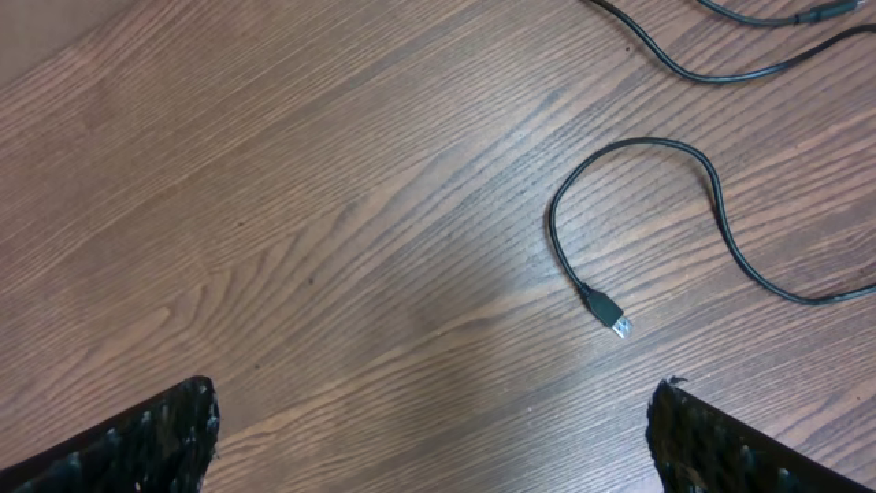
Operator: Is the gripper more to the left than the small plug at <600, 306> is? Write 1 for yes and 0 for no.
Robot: 1
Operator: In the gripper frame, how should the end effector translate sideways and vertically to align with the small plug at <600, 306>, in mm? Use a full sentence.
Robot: It's 118 millimeters to the right and 110 millimeters down in the gripper's frame.
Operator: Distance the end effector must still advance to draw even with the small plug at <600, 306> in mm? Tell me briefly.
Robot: 203 millimeters ahead.
